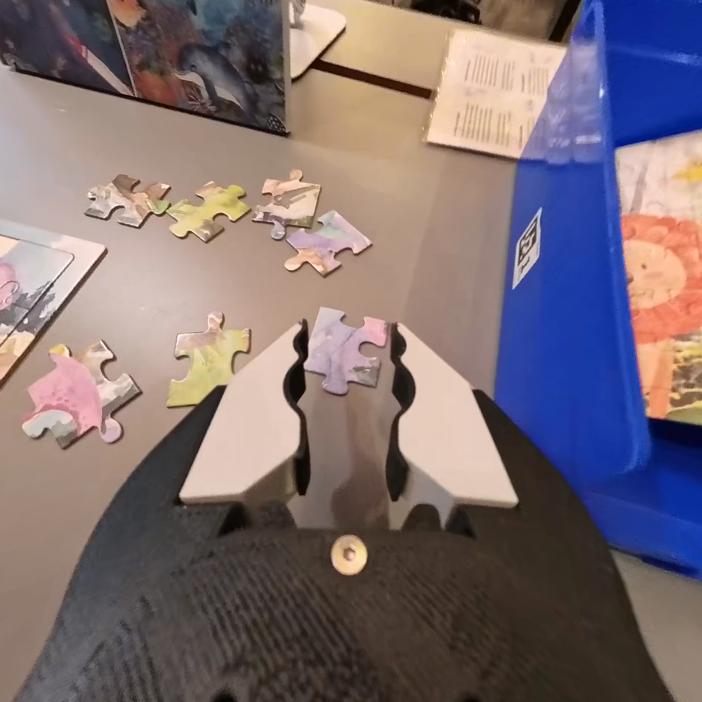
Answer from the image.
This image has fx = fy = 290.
As far as I can tell, the blue bin at (x=570, y=304) is 11 centimeters from the camera.
Subtracting the depth of the spot at (x=523, y=590) from that of the spot at (x=112, y=261) gives 16 centimeters.
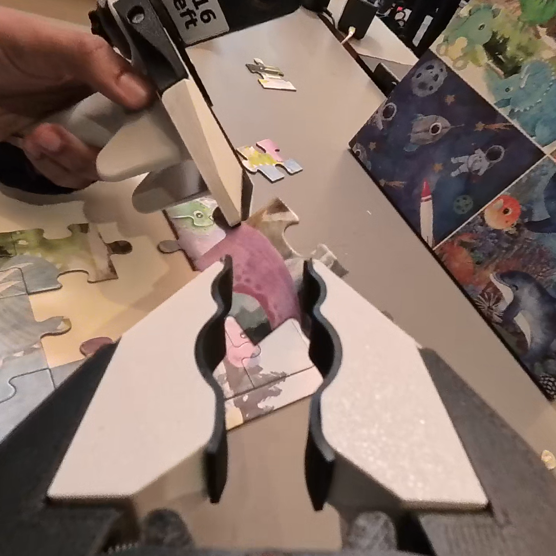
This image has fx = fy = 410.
As far as I can tell, the grey table at (x=337, y=127) is 47 centimeters from the camera.
Subtracting the depth of the spot at (x=127, y=146) from that of the spot at (x=110, y=241) gives 7 centimeters.
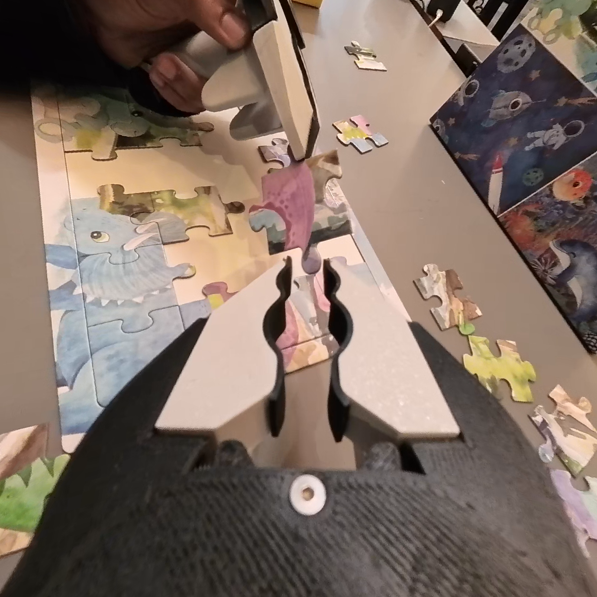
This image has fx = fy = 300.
As far as I can tell, the puzzle board at (x=114, y=178) is 21 centimeters from the camera.
Subtracting the depth of the spot at (x=420, y=355) from that of the spot at (x=408, y=156) gives 23 centimeters.
